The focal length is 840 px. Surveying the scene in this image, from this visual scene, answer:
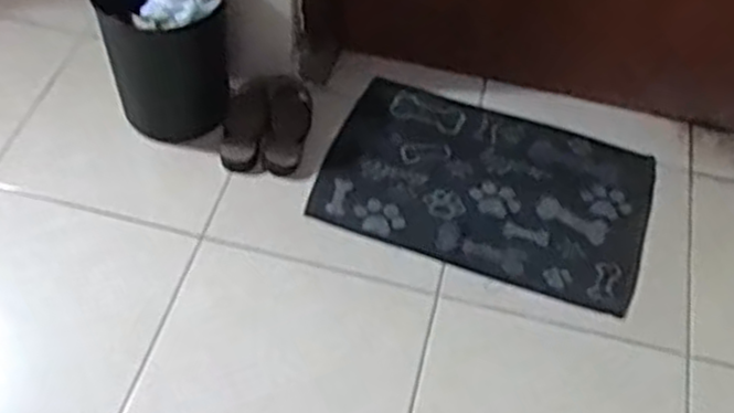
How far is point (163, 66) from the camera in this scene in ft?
4.597

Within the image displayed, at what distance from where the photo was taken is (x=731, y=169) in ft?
5.239

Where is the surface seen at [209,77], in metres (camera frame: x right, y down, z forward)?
(-0.276, -0.225, 1.470)

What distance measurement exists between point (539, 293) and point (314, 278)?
1.218 feet

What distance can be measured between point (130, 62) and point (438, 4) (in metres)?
0.659

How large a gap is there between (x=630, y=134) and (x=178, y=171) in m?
0.863

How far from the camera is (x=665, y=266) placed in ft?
4.712

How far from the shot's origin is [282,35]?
1.442 m

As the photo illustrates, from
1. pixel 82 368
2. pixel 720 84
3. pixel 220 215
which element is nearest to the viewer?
pixel 82 368

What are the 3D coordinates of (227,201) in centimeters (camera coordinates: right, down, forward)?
(-24.0, -0.9, 145.2)

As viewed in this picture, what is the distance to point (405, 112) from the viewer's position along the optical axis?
1609mm

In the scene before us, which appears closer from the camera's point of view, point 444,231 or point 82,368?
point 82,368

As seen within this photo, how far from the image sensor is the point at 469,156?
154.3 cm

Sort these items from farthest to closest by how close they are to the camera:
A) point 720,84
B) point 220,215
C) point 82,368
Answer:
point 720,84, point 220,215, point 82,368

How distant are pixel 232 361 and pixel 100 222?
34.3 cm

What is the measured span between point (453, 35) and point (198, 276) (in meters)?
0.759

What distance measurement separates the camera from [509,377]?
128.1 cm

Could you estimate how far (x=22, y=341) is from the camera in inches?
53.11

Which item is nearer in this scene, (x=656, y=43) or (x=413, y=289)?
(x=413, y=289)

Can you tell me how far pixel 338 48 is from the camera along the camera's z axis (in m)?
1.760

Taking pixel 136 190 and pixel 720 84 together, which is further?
pixel 720 84

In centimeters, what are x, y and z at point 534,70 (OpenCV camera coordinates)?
(35.7, -29.0, 179.7)

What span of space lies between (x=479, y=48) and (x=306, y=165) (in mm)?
511
